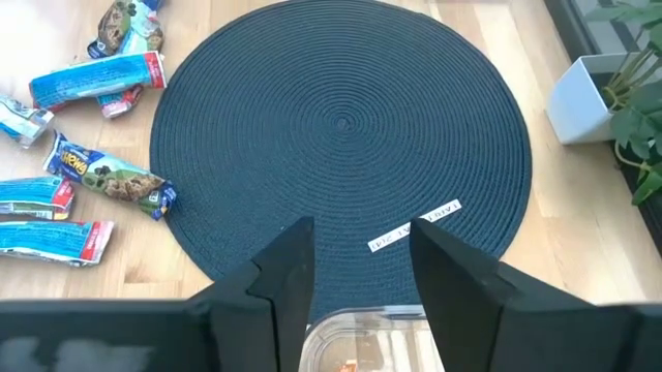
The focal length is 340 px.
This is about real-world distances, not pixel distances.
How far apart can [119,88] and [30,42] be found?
151 mm

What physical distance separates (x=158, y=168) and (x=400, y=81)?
269mm

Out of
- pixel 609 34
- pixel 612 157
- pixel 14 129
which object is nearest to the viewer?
pixel 14 129

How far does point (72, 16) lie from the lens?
385 millimetres

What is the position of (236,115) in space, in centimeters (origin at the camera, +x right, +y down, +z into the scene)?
(-9.8, -7.2, 34.3)

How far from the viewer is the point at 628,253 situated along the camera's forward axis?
0.312 meters

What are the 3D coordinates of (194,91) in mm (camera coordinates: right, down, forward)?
(-144, -100, 352)

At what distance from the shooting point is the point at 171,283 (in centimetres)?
27.6

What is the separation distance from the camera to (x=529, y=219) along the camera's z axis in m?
0.320

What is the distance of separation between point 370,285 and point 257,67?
26.0 cm

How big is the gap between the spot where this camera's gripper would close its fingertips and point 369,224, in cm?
19.9

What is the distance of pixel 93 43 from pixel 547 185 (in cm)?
49.8

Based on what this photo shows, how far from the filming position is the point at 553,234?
0.316 metres

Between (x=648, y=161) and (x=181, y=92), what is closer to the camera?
(x=648, y=161)

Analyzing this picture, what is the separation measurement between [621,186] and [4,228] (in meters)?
0.562

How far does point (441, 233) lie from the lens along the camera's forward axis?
92mm

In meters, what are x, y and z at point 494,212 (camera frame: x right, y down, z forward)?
(0.158, 0.026, 0.319)

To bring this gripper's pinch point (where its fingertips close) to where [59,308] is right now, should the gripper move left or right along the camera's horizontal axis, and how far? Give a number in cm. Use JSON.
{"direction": "left", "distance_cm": 3.8}

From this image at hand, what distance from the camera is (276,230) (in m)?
0.298

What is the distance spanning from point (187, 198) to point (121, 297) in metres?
0.095

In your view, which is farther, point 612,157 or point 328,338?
point 612,157

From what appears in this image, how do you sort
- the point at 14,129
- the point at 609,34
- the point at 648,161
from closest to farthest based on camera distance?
the point at 648,161, the point at 14,129, the point at 609,34

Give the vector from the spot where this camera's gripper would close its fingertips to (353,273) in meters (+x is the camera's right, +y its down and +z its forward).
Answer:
(0.009, 0.057, 0.178)

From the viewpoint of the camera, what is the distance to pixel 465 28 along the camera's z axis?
1.348ft

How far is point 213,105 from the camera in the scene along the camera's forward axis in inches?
13.62

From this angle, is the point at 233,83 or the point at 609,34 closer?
the point at 233,83

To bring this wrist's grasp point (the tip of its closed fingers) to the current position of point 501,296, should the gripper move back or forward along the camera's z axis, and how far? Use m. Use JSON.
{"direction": "back", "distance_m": 0.049}
